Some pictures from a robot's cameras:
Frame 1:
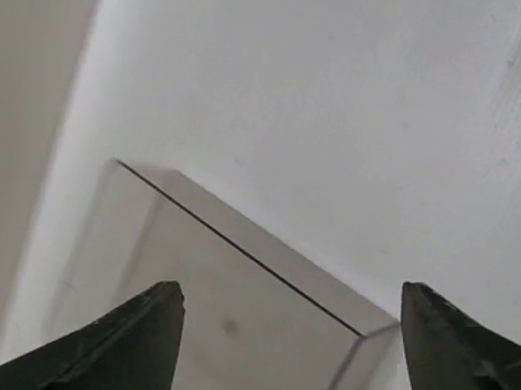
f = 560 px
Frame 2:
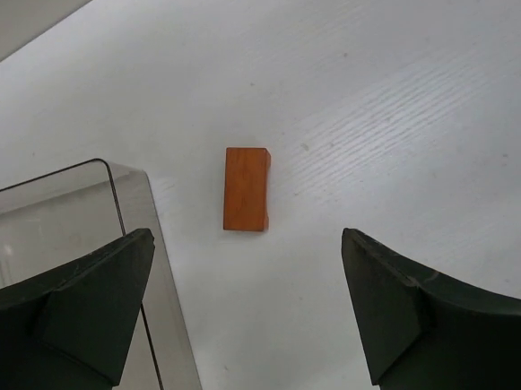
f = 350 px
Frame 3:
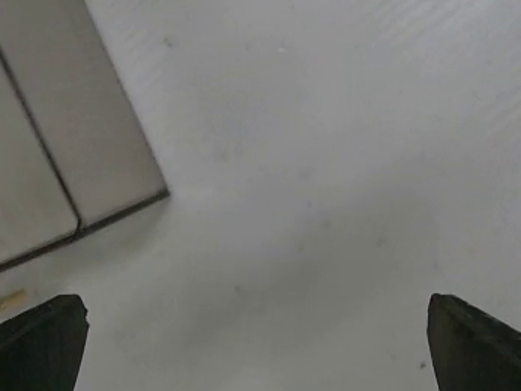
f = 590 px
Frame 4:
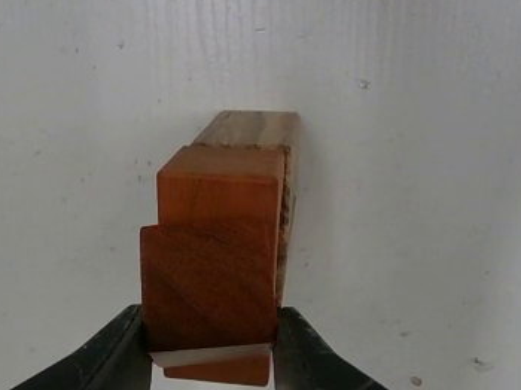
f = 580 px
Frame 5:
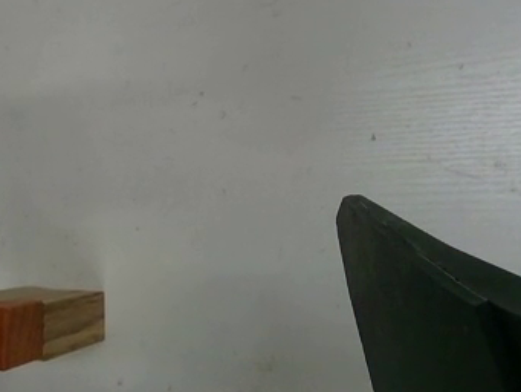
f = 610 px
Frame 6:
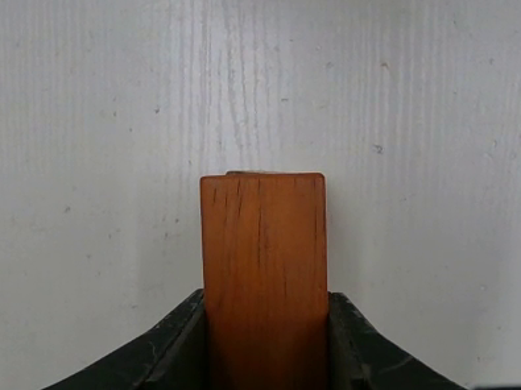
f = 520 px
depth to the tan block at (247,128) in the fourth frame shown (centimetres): 19.0
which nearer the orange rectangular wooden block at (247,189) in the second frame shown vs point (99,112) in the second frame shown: orange rectangular wooden block at (247,189) in the second frame shown
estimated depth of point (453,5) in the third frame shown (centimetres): 18.5
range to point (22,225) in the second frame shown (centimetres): 29.7
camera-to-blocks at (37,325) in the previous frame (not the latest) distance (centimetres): 30.5
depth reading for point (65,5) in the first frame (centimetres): 49.1
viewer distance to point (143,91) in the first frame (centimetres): 48.0
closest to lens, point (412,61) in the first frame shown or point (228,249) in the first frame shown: point (412,61) in the first frame shown
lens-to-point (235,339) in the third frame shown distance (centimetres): 22.8
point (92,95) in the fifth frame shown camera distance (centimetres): 37.4
